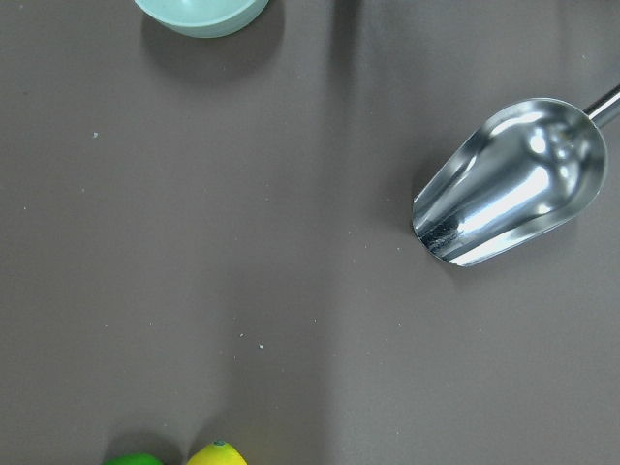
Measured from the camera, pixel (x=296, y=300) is 15 inches away.
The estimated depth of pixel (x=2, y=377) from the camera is 16 inches.
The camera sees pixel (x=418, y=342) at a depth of 15 inches.
